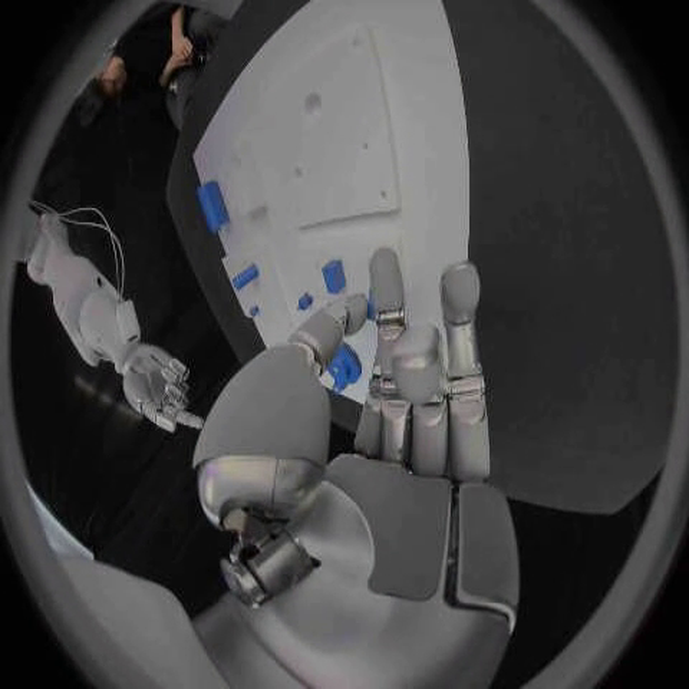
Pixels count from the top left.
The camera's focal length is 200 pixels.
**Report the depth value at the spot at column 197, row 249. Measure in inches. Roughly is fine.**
Looks like 16 in.

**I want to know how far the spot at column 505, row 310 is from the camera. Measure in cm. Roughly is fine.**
Its depth is about 12 cm.

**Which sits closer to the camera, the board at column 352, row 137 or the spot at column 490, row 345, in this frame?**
It looks like the board at column 352, row 137 is nearer.

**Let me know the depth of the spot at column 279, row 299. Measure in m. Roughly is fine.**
Close to 0.27 m.

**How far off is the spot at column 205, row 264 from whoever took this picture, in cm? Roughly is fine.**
I'd say 43 cm.

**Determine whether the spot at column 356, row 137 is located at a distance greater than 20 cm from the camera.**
no

